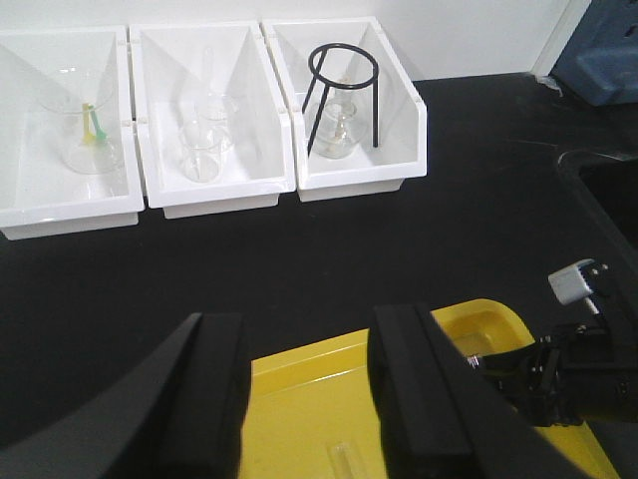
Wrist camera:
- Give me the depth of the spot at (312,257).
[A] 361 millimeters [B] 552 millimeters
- B
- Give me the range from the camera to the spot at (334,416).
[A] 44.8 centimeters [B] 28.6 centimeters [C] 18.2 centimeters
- A
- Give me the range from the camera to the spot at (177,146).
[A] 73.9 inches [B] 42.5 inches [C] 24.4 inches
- C
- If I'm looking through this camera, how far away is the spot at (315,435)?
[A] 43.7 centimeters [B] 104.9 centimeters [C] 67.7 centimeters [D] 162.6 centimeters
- A
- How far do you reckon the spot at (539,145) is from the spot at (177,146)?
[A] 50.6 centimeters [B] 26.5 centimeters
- A
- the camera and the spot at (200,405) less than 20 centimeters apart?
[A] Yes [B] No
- A
